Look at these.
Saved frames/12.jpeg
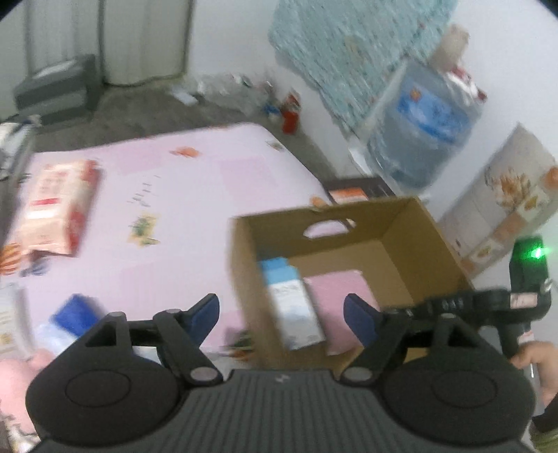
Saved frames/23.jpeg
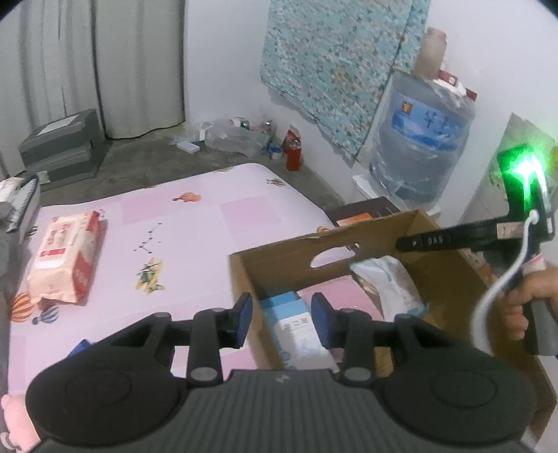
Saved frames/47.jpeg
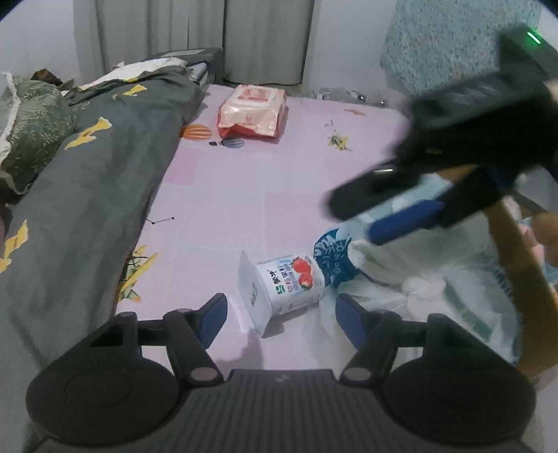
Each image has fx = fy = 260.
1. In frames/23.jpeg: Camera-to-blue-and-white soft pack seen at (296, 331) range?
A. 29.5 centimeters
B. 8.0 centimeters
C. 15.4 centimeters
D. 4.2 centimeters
A
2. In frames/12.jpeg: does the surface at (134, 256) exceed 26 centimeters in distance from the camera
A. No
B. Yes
B
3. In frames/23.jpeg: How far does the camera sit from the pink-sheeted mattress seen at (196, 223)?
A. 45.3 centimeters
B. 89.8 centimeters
A
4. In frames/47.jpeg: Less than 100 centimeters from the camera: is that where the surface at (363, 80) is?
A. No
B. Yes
A
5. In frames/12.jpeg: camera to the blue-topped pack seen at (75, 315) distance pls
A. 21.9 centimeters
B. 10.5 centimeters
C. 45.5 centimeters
A
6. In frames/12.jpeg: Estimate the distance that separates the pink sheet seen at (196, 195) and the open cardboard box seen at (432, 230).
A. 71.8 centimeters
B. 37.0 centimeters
B
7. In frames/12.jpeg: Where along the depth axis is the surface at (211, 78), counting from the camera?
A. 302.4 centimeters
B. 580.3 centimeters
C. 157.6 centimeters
C
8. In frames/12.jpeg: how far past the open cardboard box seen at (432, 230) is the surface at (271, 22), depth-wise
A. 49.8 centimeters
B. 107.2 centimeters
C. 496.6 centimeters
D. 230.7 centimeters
B
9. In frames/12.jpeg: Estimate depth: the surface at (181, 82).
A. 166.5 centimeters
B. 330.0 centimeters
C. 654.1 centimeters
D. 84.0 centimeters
A
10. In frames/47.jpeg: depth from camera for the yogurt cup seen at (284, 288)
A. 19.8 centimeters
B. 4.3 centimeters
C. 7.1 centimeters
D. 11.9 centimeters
A
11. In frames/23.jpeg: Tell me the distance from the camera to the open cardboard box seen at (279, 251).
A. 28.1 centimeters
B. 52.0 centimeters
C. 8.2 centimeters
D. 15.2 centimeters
A
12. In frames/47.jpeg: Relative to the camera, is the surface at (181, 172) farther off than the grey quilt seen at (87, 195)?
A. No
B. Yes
B
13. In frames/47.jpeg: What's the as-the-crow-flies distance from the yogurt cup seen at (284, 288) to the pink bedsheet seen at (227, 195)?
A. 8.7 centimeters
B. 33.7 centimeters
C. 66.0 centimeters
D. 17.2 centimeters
D
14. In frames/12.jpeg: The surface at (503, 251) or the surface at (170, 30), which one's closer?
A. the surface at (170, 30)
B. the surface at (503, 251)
B
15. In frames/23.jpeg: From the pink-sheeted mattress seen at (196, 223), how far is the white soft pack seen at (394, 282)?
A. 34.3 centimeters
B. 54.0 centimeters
A
